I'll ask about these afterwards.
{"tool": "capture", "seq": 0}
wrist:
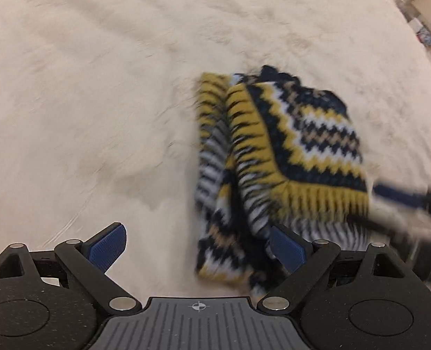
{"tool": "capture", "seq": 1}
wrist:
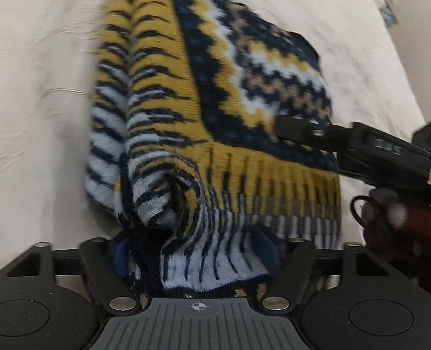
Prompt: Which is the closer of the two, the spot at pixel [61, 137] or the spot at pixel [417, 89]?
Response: Between the spot at pixel [61, 137] and the spot at pixel [417, 89], the one more in the foreground is the spot at pixel [61, 137].

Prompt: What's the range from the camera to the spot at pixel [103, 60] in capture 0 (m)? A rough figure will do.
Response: The spot at pixel [103, 60] in capture 0 appears at a camera distance of 0.23 m.

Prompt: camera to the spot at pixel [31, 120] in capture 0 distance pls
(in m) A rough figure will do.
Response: From the lens, the spot at pixel [31, 120] in capture 0 is about 0.19 m away.

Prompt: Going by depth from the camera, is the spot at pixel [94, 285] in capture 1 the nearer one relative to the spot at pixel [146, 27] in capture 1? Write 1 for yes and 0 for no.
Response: 1

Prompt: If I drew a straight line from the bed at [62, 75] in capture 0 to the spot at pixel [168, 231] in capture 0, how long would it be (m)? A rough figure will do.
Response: Measured in 3D, the distance from the bed at [62, 75] in capture 0 to the spot at pixel [168, 231] in capture 0 is 0.18 m.

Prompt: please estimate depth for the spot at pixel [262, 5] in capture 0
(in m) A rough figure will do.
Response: The picture puts the spot at pixel [262, 5] in capture 0 at a depth of 0.34 m.

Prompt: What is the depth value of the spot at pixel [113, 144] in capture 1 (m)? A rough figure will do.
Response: The distance from the camera to the spot at pixel [113, 144] in capture 1 is 0.13 m.

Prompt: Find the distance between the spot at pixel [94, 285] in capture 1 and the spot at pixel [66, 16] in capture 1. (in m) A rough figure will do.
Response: Between the spot at pixel [94, 285] in capture 1 and the spot at pixel [66, 16] in capture 1, the distance is 0.17 m.

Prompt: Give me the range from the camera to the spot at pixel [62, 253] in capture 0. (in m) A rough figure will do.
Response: In camera coordinates, the spot at pixel [62, 253] in capture 0 has a depth of 0.08 m.

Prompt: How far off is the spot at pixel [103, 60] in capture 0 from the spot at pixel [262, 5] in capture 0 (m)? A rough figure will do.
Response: distance from the spot at pixel [262, 5] in capture 0 to the spot at pixel [103, 60] in capture 0 is roughly 0.26 m

